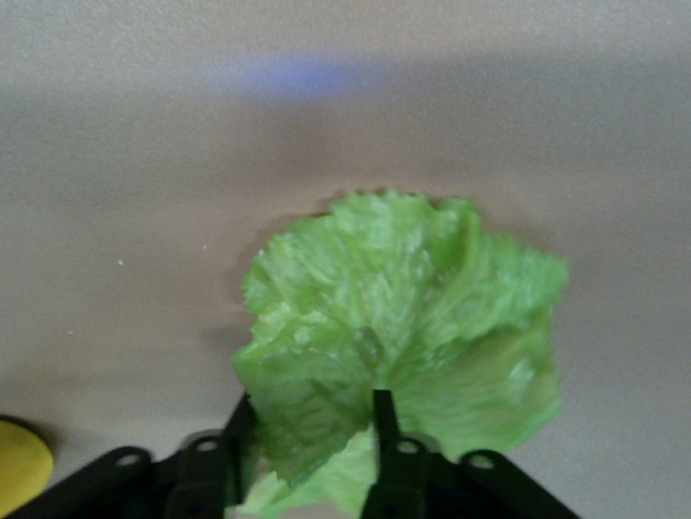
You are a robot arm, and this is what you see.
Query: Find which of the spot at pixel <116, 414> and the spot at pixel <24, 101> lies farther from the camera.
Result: The spot at pixel <116, 414>
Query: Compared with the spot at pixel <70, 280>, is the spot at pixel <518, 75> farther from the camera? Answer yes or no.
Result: No
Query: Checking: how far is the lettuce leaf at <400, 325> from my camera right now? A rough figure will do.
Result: 5 in
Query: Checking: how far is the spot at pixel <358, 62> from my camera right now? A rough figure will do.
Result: 5 in
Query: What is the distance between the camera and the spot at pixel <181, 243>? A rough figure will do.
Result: 6 in
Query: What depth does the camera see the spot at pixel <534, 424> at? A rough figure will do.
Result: 6 in
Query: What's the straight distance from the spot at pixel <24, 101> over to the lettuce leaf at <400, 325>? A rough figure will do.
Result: 5 in
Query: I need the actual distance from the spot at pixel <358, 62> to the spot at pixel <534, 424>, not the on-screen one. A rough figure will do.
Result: 5 in
